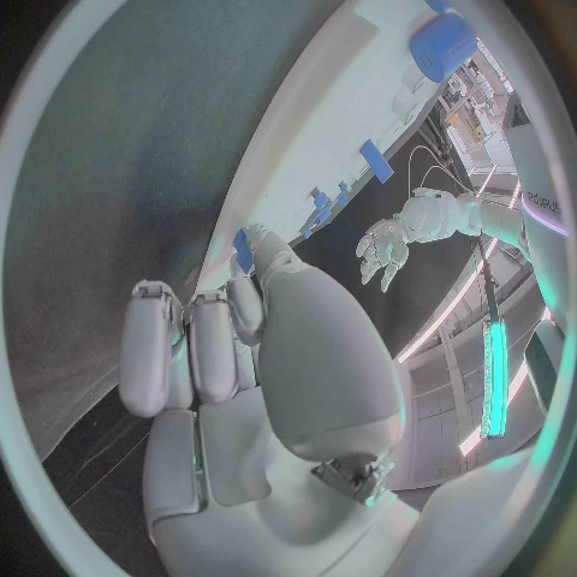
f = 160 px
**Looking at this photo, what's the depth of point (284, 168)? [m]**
0.079

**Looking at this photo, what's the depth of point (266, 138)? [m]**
0.063

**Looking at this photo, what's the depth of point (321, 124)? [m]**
0.063

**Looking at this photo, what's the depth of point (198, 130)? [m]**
0.043

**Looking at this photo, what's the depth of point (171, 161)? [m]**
0.044

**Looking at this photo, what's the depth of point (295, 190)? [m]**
0.117

